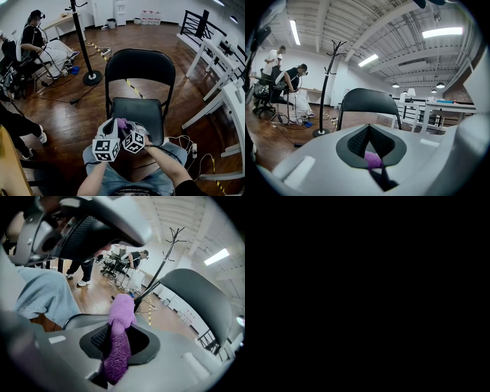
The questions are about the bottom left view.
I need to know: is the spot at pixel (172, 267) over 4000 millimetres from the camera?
No

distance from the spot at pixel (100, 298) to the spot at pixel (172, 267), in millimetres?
3304 millimetres

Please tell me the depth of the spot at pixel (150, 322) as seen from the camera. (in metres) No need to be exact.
0.92 metres

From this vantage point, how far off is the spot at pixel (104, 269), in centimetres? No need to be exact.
214 centimetres

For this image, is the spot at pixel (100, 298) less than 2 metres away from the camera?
Yes

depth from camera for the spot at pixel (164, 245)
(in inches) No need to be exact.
80 inches

